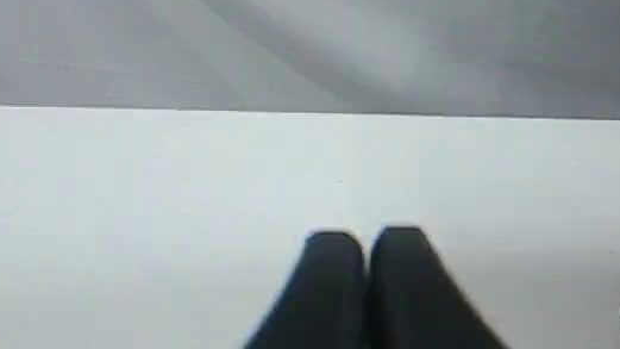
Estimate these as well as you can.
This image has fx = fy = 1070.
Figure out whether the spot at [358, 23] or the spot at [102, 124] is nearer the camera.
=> the spot at [102, 124]
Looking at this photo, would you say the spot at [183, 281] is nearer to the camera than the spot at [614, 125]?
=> yes
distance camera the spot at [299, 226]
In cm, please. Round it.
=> 55 centimeters
